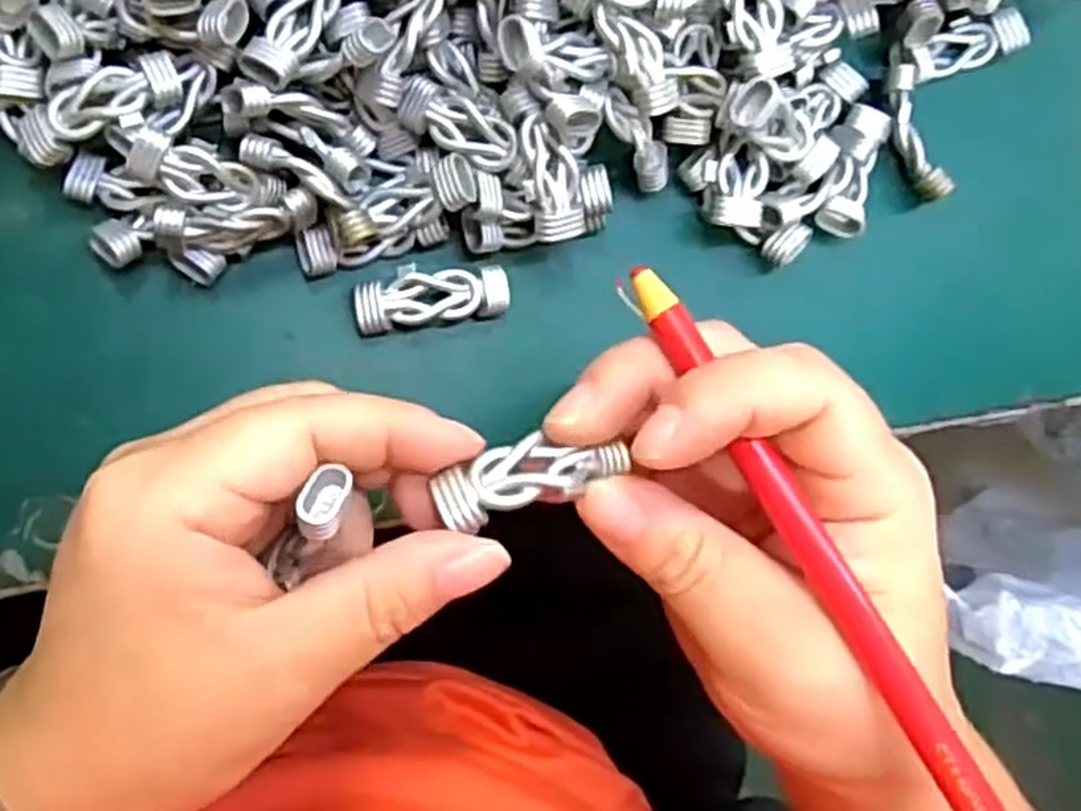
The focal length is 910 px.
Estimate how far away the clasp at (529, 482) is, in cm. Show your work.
Edges: (435, 510), (626, 445)
True size: about 4.6 cm
Apparent size = sqrt((626 - 435)^2 + (510 - 445)^2) = 202 px
Depth = focal length * true size / apparent size = 910 * 4.6 / 202 = 20.7 cm
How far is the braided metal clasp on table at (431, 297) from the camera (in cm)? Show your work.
Edges: (352, 307), (509, 283)
True size: about 4.8 cm
Apparent size = sqrt((509 - 352)^2 + (307 - 283)^2) = 159 px
Depth = focal length * true size / apparent size = 910 * 4.8 / 159 = 27.5 cm
